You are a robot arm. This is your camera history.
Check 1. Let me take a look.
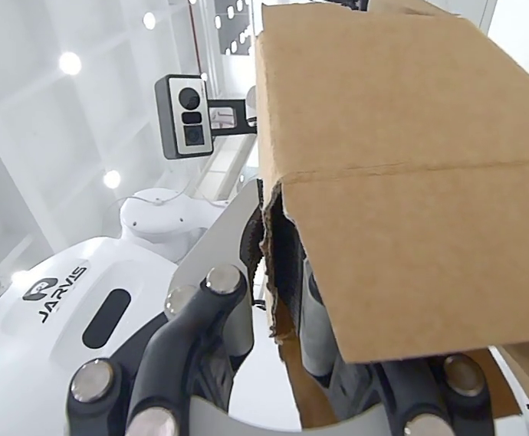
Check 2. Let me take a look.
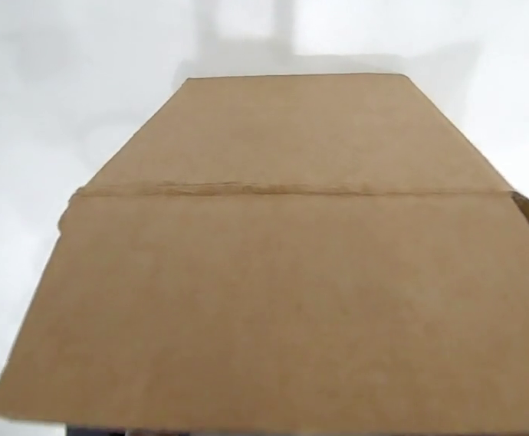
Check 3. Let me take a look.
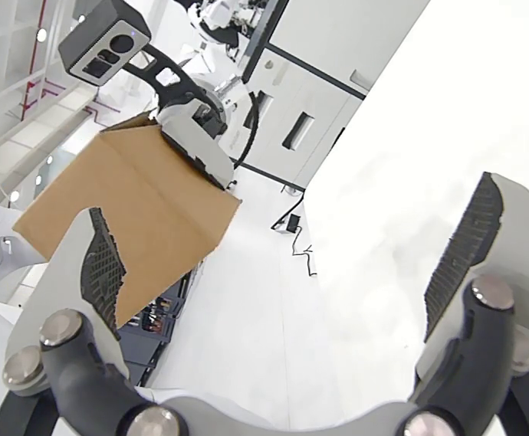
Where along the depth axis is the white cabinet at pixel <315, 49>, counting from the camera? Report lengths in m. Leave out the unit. 0.91
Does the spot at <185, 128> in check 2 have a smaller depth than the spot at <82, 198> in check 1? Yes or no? yes
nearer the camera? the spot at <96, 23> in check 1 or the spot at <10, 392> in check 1 spot at <10, 392> in check 1
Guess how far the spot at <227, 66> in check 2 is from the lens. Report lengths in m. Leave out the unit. 0.13
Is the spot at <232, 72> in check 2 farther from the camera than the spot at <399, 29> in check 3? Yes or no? no
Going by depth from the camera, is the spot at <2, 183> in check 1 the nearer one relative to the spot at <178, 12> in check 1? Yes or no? yes
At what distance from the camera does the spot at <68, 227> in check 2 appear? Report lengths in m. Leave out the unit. 0.08
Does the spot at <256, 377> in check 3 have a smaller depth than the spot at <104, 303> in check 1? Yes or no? no
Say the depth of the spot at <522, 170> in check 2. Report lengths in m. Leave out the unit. 0.14
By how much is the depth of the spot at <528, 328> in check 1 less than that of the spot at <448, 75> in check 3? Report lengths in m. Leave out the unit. 0.43
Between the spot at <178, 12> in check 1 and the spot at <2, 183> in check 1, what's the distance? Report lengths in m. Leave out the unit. 4.72
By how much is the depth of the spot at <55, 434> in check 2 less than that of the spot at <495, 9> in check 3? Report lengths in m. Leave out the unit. 0.13
